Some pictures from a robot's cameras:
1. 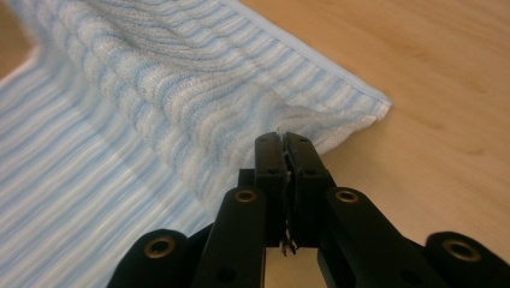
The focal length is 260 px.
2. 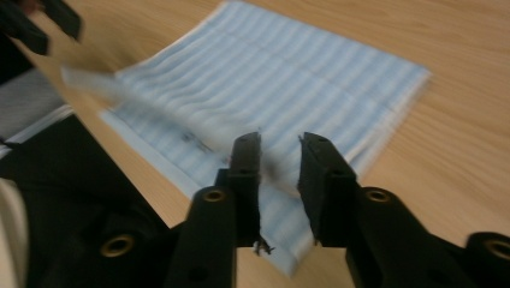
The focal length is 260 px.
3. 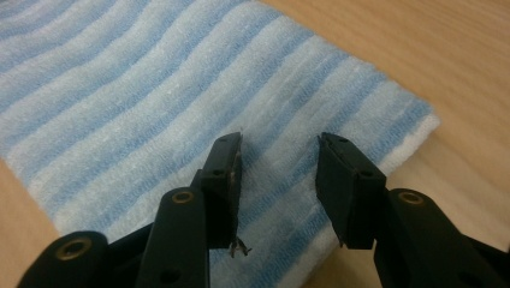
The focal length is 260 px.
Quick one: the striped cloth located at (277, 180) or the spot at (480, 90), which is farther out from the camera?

Farther: the spot at (480, 90)

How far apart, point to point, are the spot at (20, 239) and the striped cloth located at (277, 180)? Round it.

Straight line: 5 inches.

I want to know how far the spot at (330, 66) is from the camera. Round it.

Looks like 5 inches.

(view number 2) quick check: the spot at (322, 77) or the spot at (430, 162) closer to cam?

The spot at (430, 162), by the look of it.

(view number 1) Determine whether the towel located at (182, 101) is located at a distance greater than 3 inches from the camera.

Yes.

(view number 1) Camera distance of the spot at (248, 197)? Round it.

Depth: 3 inches.

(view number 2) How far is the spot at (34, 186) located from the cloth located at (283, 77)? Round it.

My estimate is 12 inches.

